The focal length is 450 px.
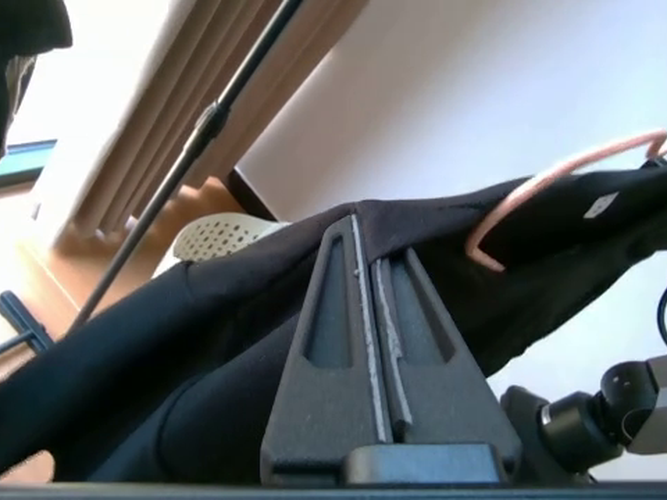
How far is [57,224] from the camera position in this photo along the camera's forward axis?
1.152 m

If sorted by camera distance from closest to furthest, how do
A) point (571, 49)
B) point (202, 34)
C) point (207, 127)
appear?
1. point (207, 127)
2. point (202, 34)
3. point (571, 49)

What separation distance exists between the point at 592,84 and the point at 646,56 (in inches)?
5.41

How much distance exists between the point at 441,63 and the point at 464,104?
0.501 feet

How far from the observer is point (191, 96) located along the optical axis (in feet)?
3.359

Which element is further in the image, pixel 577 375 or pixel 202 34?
pixel 577 375

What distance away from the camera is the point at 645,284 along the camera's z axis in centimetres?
136.0

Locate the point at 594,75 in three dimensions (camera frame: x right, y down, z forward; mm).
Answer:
(738, -495, 1276)

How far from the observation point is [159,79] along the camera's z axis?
95.1 cm

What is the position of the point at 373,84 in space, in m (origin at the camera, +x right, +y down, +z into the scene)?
(0.134, -0.570, 1.543)

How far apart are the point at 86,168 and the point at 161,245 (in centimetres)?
47.7

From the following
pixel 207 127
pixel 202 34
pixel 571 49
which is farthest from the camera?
pixel 571 49

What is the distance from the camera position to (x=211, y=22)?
913 millimetres

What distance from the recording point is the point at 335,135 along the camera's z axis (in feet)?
5.407

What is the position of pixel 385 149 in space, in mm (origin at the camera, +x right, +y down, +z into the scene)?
(181, -354, 1584)

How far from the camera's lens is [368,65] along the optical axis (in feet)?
5.030

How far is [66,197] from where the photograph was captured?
43.39 inches

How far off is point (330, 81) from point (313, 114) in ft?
0.434

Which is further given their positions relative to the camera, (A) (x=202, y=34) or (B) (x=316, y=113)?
(B) (x=316, y=113)

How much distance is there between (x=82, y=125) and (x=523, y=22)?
4.025ft

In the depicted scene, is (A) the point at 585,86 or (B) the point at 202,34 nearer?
(B) the point at 202,34

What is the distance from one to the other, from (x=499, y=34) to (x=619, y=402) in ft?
3.859

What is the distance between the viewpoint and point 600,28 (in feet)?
4.076
